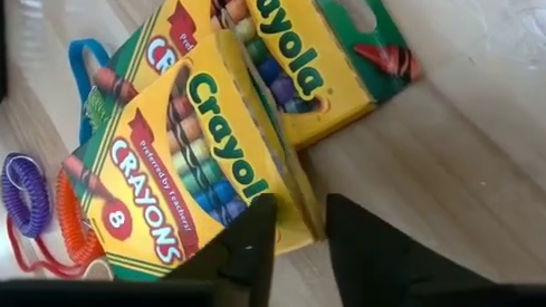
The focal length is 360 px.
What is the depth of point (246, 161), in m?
0.109
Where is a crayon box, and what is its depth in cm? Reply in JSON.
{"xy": [171, 170], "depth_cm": 12.4}
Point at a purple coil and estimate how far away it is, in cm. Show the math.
Position in the image: (22, 176)
Edges: (22, 154), (29, 236)
Size in pixels = sqrt((29 - 22)**2 + (236 - 154)**2) = 82 px
Physical size ~ 5.3 cm
Depth = focal length * physical size / size in pixels = 360 * 5.3 / 82 = 23.3 cm
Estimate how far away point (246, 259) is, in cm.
6.6
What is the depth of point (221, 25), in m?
0.118
